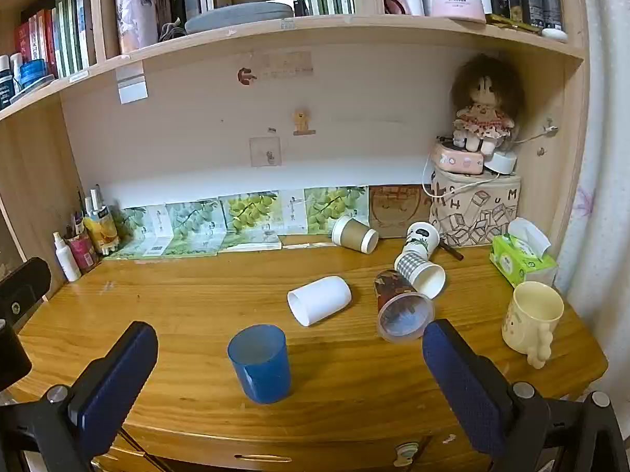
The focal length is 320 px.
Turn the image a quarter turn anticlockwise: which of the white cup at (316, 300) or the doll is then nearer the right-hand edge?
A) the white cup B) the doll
A
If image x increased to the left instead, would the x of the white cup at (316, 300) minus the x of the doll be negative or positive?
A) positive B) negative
A
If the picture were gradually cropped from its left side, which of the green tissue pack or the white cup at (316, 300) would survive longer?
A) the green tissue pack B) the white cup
A
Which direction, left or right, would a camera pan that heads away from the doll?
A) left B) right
A
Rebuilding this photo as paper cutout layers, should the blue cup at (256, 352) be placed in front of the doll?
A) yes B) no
A
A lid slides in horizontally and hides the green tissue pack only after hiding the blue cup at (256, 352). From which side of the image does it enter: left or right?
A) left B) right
A
